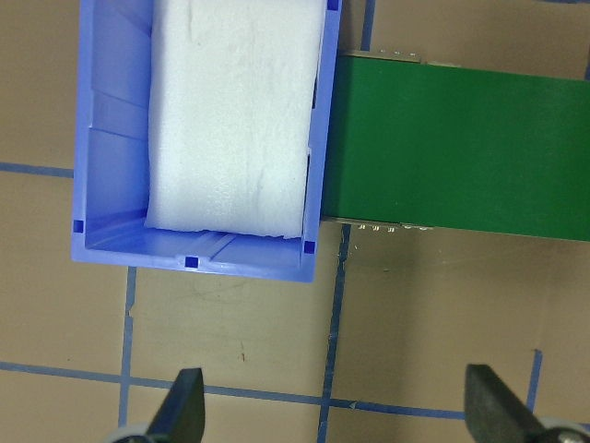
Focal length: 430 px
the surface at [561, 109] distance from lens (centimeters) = 41.2
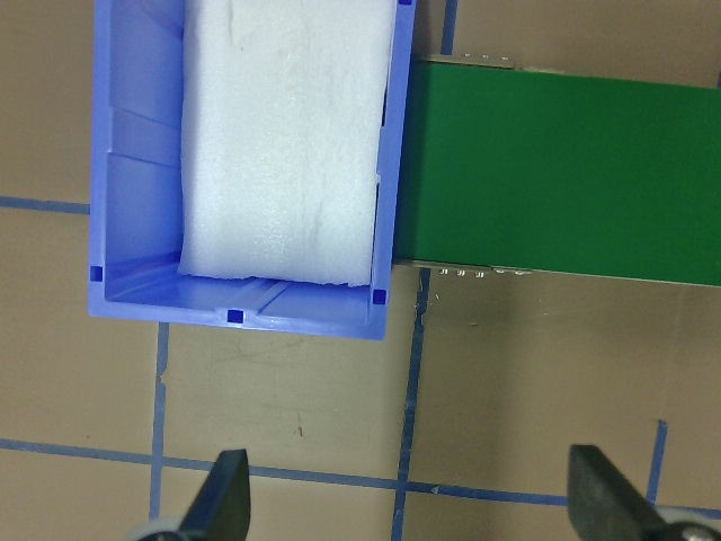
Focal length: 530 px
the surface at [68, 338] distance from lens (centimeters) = 50.8
